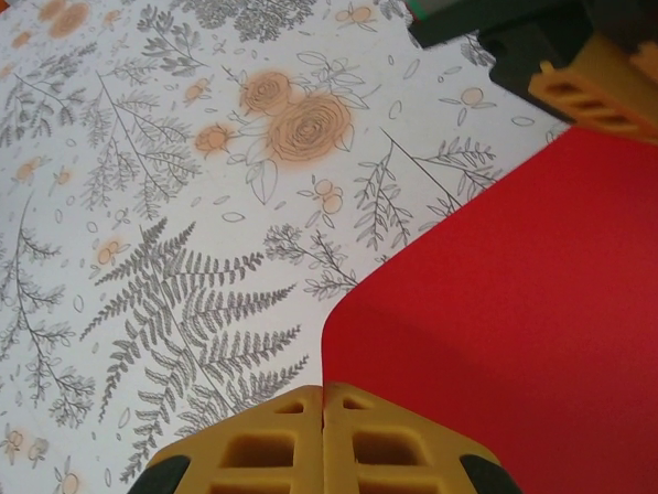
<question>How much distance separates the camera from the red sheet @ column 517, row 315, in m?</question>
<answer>0.140 meters</answer>
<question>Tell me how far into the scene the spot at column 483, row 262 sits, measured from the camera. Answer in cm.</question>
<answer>15.0 centimeters</answer>
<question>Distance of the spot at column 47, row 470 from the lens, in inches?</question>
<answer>7.2 inches</answer>
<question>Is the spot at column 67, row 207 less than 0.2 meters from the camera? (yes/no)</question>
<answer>no</answer>
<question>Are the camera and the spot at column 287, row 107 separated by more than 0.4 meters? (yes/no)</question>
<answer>no</answer>
